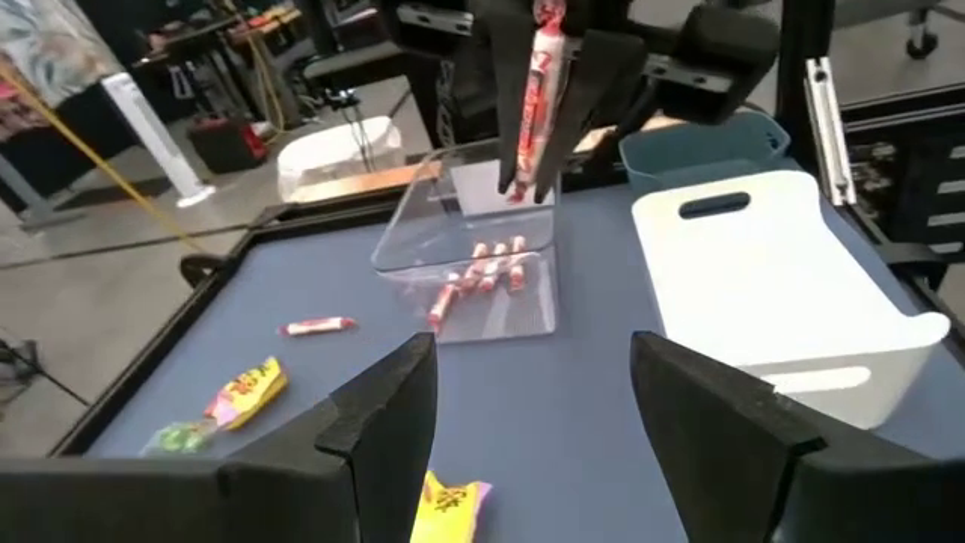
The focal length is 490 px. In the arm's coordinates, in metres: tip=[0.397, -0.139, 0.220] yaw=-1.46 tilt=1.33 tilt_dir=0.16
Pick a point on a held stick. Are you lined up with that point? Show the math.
Held stick: pixel (533, 92)
Going straight down, the gripper lands: below the image
Gap right in the image ≈ 0.015 m
Gap up in the image ≈ 0.136 m
Image right, in the arm's axes = (cos(yaw), sin(yaw)) = (cos(-1.46), sin(-1.46)) = (0.111, -0.994)
Image up, in the arm's axes = (-sin(yaw), cos(yaw)) = (0.994, 0.111)
Move = gap right × image right + gap up × image up = 0.015 × (0.111, -0.994) + 0.136 × (0.994, 0.111) = (0.137, 0.000) m
Goal = tip + move = (0.397, -0.139) + (0.137, 0.000) = (0.534, -0.139) m
Length of the move = √(0.137² + 0.000²) = 0.137 m
Lined up (within 0.02 m)? 0.137 ≥ 0.02, so no
